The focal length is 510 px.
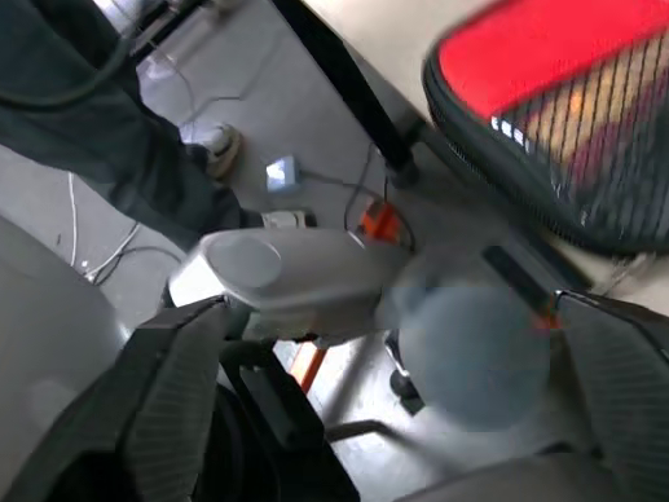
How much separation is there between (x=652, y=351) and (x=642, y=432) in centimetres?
1.3

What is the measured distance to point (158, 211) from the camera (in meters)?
0.918

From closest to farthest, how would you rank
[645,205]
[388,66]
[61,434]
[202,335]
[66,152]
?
[61,434]
[202,335]
[645,205]
[388,66]
[66,152]

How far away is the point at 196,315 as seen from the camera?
0.293ft

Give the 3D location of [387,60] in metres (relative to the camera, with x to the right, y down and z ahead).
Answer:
(0.026, -0.092, 0.250)

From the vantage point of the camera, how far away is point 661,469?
0.071 m

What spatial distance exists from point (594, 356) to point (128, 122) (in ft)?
2.734

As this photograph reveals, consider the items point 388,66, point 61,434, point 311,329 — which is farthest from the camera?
point 311,329

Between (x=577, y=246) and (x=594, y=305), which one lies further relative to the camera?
(x=577, y=246)

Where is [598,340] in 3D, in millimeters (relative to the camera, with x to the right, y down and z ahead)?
(47, 16, 90)

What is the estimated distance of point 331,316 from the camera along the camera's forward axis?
46.1 centimetres

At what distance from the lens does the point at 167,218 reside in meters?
0.938

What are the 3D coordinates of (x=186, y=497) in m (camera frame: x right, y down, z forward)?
(-0.024, 0.040, 0.080)

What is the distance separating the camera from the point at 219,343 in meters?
0.102

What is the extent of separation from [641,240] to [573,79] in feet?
0.215

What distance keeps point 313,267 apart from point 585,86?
0.925 feet

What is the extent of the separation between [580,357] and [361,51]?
0.673 feet

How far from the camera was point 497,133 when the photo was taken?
196 mm

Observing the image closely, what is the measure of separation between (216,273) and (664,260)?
0.920ft

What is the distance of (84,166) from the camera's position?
2.587 ft

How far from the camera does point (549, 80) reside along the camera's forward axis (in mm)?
194

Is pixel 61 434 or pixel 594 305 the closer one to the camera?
pixel 61 434
